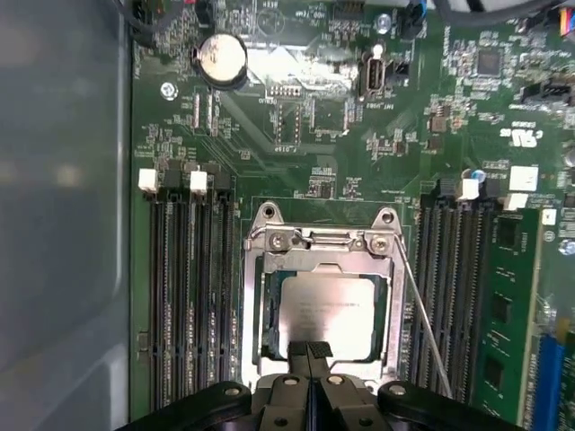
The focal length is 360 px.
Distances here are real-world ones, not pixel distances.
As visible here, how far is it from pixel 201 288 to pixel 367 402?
93 mm

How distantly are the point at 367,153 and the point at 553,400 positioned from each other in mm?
151

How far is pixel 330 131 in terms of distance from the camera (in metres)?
0.165

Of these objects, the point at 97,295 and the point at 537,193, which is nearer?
the point at 97,295

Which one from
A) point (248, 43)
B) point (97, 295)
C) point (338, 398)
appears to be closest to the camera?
point (338, 398)

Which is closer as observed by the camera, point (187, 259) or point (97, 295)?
point (97, 295)

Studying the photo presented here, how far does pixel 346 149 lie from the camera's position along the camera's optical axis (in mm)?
166

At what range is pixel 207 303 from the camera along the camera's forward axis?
167 mm

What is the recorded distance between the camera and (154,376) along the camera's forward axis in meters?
0.169

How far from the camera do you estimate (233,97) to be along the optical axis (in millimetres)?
162

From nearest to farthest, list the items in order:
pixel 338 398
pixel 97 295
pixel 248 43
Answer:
pixel 338 398
pixel 97 295
pixel 248 43

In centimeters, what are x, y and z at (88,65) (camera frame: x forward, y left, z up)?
(12.6, 7.0, 5.5)

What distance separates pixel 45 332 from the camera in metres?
0.107

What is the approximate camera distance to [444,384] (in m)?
0.175

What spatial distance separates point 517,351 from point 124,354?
0.175 meters

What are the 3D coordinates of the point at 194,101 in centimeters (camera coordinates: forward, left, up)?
(16.1, 4.1, 5.4)

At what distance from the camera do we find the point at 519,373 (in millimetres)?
147

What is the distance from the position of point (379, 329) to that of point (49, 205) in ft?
0.477

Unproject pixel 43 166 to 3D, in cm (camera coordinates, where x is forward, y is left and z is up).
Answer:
(10.2, 7.0, 1.6)

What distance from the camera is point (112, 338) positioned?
0.155 m

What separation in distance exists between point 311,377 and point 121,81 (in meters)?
0.143

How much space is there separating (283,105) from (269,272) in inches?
3.02
